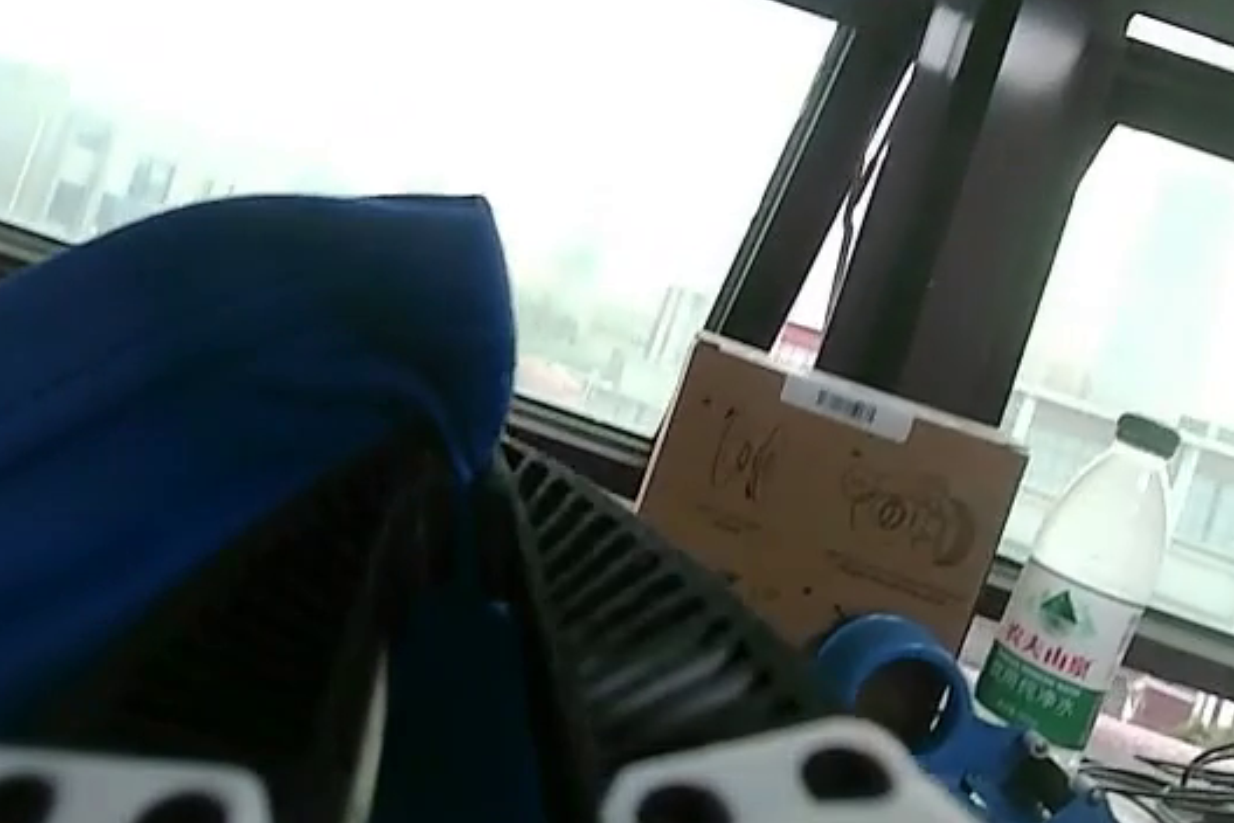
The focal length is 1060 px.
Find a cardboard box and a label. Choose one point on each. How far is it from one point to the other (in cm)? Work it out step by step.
Cardboard box: at (842, 499), depth ≈ 59.3 cm
Label: at (1062, 637), depth ≈ 59.3 cm
Difference across the image ≈ 14.4 cm
Depth difference = 59.3 − 59.3 = 0.0 cm
Total distance = √(difference across the image² + depth difference²) = √(14.4² + 0.0²) = 14.4 cm
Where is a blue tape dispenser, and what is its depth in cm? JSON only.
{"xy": [884, 667], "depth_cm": 56.4}
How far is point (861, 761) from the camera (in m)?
0.078
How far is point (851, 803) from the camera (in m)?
0.074
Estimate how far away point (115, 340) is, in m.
0.131
